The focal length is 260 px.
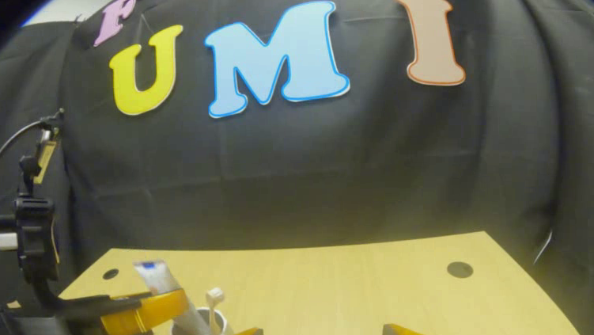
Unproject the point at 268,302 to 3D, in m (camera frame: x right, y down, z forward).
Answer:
(-0.056, 0.265, 0.385)

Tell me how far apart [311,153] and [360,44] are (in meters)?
0.305

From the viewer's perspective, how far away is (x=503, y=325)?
0.210 metres

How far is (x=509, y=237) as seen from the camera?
48.5cm

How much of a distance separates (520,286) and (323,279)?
0.395 metres

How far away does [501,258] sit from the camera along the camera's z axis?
1.226ft

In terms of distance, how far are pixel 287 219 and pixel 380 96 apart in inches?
15.62

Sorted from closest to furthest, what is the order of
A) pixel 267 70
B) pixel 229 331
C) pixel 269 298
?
pixel 229 331 < pixel 269 298 < pixel 267 70

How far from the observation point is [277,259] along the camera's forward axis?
1.745 ft

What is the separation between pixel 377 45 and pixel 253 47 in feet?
0.973

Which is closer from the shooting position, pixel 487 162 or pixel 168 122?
pixel 487 162

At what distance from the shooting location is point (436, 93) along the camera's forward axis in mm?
472

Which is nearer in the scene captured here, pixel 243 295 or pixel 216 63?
pixel 243 295

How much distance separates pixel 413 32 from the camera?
17.53 inches

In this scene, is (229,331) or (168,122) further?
(168,122)

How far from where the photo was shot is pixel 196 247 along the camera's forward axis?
2.340 feet

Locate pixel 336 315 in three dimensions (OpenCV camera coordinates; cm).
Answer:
(5.8, 26.1, 33.1)

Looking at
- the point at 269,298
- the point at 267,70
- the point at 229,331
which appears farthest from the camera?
the point at 267,70

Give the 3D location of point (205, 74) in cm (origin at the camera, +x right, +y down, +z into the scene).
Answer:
(-25.2, -29.7, 62.6)

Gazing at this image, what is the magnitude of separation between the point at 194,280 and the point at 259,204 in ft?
0.875

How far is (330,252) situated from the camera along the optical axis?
1.760ft

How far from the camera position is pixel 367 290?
38.4 cm

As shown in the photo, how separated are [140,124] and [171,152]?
0.175m
